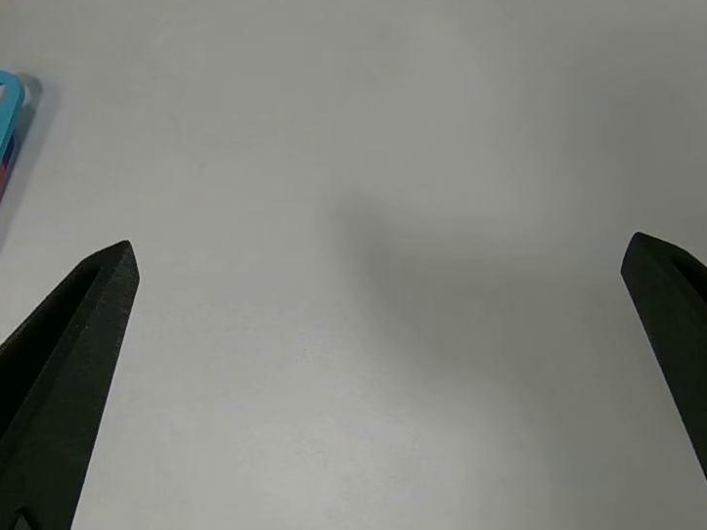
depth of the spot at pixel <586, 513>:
221 millimeters
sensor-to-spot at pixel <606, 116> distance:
235 millimeters
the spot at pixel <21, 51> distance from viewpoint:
274 millimeters
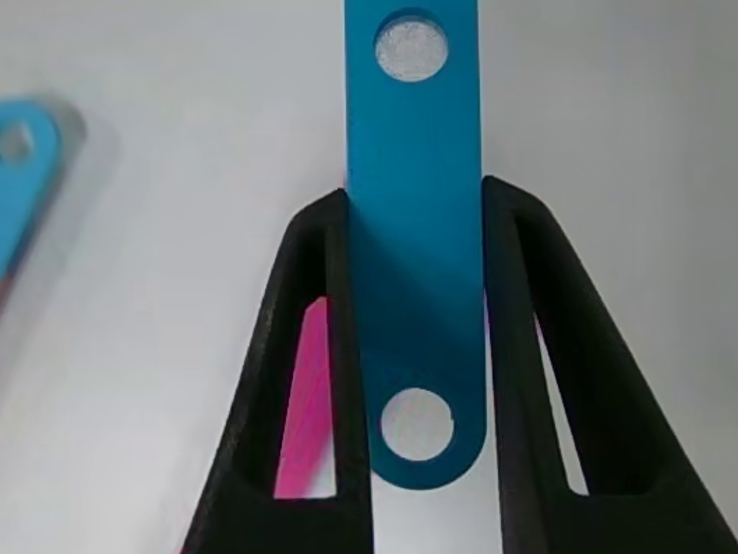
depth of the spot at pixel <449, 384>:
123 millimeters
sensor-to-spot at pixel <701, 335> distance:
201 millimeters
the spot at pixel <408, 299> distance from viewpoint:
123 millimeters
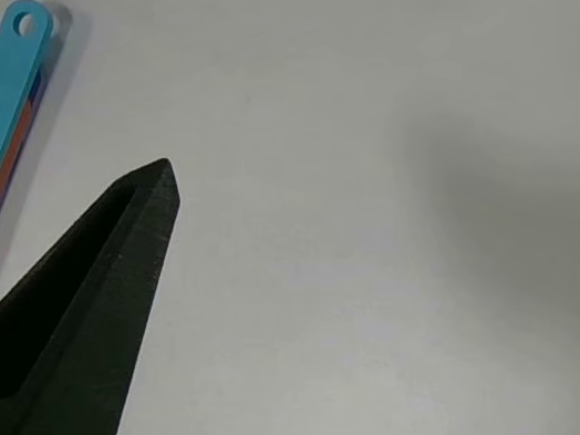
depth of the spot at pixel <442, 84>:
247 millimeters
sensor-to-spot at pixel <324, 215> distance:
257 millimeters
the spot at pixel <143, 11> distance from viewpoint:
288 millimeters
